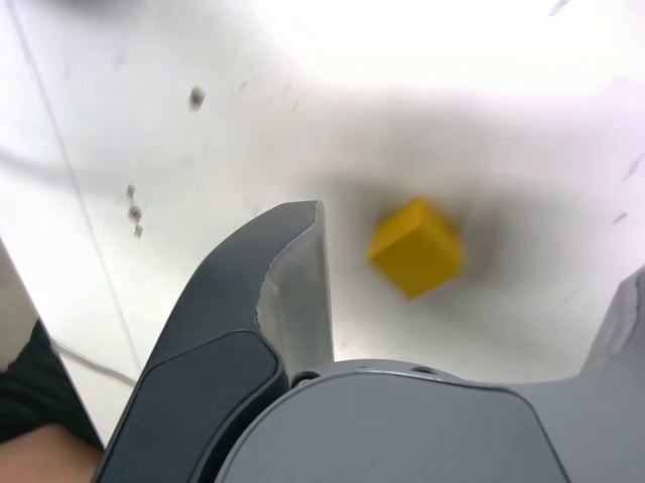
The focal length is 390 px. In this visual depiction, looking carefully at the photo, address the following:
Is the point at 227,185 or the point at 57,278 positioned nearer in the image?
the point at 227,185

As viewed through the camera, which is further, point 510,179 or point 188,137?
point 188,137

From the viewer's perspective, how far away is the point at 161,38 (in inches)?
9.08

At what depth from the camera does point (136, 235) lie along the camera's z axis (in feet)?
1.068

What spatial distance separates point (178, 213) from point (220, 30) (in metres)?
0.137

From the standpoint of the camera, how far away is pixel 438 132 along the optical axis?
0.224 meters

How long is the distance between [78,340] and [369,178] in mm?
385

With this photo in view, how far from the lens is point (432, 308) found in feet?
0.971

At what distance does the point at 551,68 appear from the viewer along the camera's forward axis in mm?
195

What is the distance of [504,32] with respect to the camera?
191 millimetres

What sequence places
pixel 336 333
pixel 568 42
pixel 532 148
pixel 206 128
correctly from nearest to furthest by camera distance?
1. pixel 568 42
2. pixel 532 148
3. pixel 206 128
4. pixel 336 333

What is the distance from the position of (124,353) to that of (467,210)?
386 millimetres

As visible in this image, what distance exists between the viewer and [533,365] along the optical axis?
304 mm

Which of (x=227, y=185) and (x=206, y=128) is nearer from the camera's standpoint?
(x=206, y=128)

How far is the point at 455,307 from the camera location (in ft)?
0.953

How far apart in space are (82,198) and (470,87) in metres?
0.297

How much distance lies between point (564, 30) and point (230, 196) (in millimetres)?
216

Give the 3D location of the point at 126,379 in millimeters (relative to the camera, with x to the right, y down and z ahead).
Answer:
(-226, 161, 456)

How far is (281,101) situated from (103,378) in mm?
415

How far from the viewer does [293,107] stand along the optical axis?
0.773ft

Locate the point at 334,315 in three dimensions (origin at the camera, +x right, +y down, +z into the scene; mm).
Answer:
(12, 60, 324)

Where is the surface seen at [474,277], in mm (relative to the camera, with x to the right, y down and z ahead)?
(107, 24, 273)

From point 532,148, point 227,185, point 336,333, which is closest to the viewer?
point 532,148
